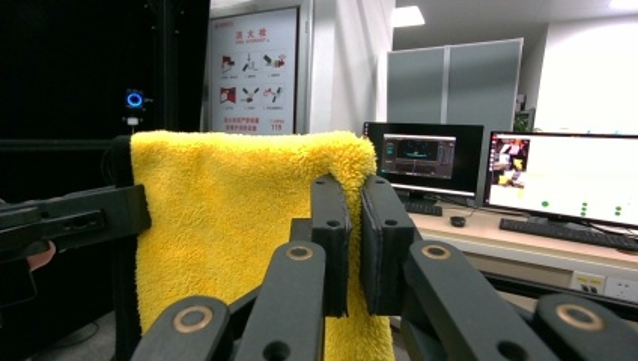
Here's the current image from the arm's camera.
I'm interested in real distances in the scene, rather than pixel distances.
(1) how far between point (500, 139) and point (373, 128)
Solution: 0.62 m
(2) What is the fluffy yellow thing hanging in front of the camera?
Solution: A towel
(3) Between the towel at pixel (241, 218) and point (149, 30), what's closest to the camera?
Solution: The towel at pixel (241, 218)
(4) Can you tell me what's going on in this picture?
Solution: Black robotic grippers are holding up a fuzzy yellow towel in an office-like room with computer monitors on a desk and a sign with red pictures in the background.
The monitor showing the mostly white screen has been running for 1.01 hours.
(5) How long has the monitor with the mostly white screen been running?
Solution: 1.01 hours
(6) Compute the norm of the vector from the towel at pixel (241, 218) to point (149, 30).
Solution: 1.64 m
